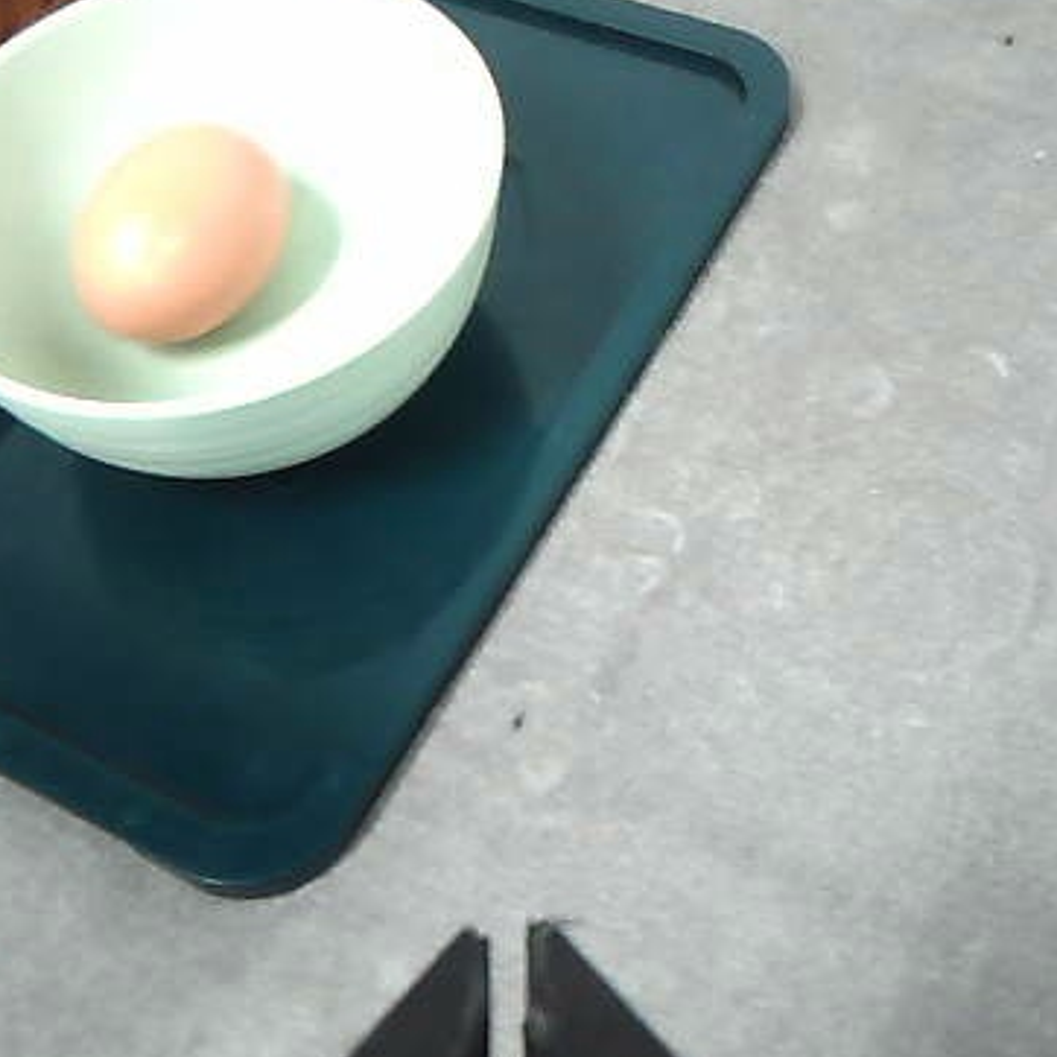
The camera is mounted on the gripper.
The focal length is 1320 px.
To get the bowl near x=319, y=59 out of the picture by the shortest sideways route, do I slide it right or left?
=> left
Hooking the tray near x=208, y=664 and towing it leftward across the picture would take it which way, away from the centre or toward the centre?
=> away from the centre
